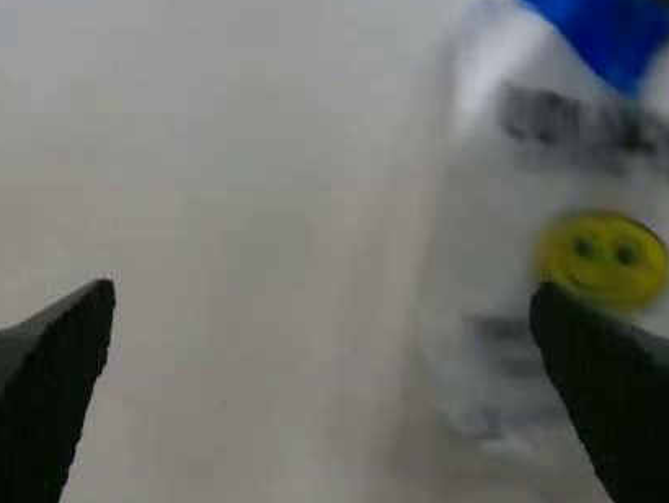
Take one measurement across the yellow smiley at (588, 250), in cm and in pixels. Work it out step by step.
Actual span: about 10.8 cm
Edge pixels: (547, 229), (665, 289)
Span in the image = sqrt((665 - 547)^2 + (289 - 229)^2) = 132 px
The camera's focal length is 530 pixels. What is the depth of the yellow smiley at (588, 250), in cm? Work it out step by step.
Depth = focal length * actual span / span in the image = 530 * 10.8 / 132 = 43.4 cm
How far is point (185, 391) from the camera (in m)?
0.508
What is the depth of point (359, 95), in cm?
44.7
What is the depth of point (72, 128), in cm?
43.7
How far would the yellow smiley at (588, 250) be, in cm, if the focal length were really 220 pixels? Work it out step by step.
Depth = focal length * actual span / span in the image = 220 * 10.8 / 132 = 18.0 cm
